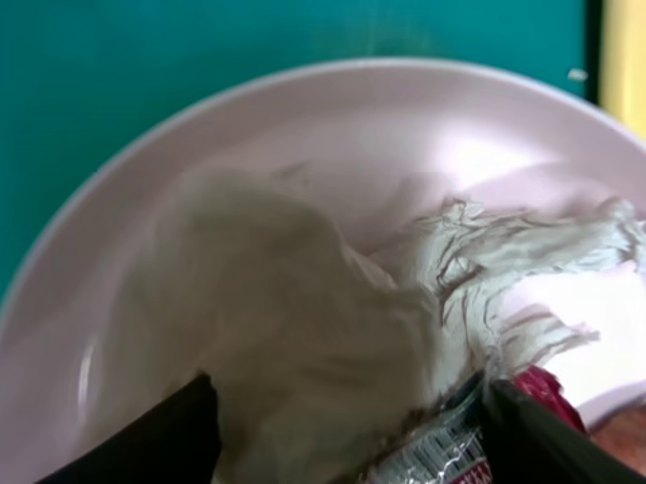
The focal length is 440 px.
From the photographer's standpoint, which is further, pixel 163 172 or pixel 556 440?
pixel 163 172

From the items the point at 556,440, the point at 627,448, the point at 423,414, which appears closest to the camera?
the point at 556,440

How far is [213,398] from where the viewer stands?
0.303ft

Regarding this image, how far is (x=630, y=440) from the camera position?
0.112m

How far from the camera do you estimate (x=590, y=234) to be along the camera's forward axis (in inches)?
4.05

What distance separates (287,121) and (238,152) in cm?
1.4

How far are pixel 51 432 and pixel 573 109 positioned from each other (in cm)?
14.4

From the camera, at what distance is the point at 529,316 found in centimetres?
11.3

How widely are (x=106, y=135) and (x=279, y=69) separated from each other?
46mm

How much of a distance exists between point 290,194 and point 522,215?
5.9cm

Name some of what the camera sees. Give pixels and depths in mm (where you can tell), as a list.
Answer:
- crumpled white napkin [288,309]: 96 mm
- wrapper [544,395]

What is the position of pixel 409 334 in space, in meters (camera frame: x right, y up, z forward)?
(0.019, -0.020, 0.092)

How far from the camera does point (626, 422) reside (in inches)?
4.47

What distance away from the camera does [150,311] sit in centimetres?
10.4

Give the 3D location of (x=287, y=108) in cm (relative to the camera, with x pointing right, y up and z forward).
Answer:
(-0.8, 3.1, 10.1)

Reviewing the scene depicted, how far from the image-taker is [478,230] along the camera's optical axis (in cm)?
10.6

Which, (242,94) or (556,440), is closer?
(556,440)

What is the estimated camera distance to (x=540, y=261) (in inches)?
4.21
